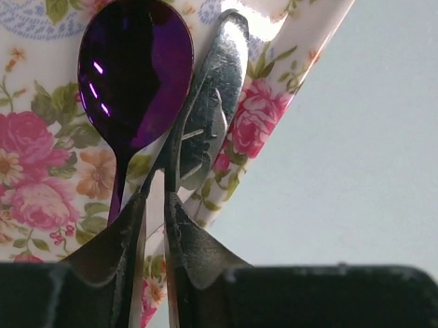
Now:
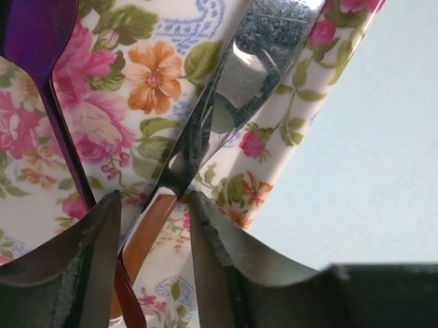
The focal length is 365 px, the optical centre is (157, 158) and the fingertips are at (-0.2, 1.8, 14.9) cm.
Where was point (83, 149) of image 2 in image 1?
[37, 218]
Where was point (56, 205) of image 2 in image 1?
[9, 259]
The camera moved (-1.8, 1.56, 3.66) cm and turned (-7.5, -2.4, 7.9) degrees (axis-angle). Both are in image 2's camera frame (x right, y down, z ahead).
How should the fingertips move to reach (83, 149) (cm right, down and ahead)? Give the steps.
Match in image 1: (37, 218)
Lens distortion: small
With the camera's turn undone = (37, 218) rotated by (7.5, 2.4, -7.9) degrees = (61, 184)
Disparity in y = 184 - 149 = 35 px
Pixels from centre = 184 - 158 = 26 px
Depth = (focal length * move down - pixels from centre * move ahead) / disparity = (365 * 1.56 - 26 * 3.66) / 35 = (569.4 - 95.16) / 35 = 474.24 / 35 = 13.5 cm
Right of the camera = (x - centre x) * depth / focal length = (83 - 157) * 13.5 / 365 = -2.7 cm
Down from the camera = (y - centre y) * depth / focal length = (149 - 158) * 13.5 / 365 = -0.3 cm
Offset = (right, down, depth) - fingertips = (-2.7, -0.3, 13.5) - (-0.2, 1.8, 14.9) = (-2.5, -2.1, -1.4) cm
If I closed now, would that point be between the fingertips? no
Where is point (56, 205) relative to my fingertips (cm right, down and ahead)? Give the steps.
Match in image 1: (9, 259)
Lens distortion: small
With the camera's turn undone = (9, 259) rotated by (7.5, 2.4, -7.9) degrees = (42, 225)
Disparity in y = 225 - 205 = 20 px
Pixels from centre = 225 - 158 = 67 px
Depth = (focal length * move down - pixels from centre * move ahead) / disparity = (365 * 1.56 - 67 * 3.66) / 20 = (569.4 - 245.22) / 20 = 324.18 / 20 = 16.2 cm
Right of the camera = (x - centre x) * depth / focal length = (56 - 157) * 16.2 / 365 = -4.5 cm
Down from the camera = (y - centre y) * depth / focal length = (205 - 158) * 16.2 / 365 = 2.1 cm
Offset = (right, down, depth) - fingertips = (-4.5, 2.1, 16.2) - (-0.2, 1.8, 14.9) = (-4.3, 0.3, 1.3) cm
If I closed now, would that point be between the fingertips? maybe
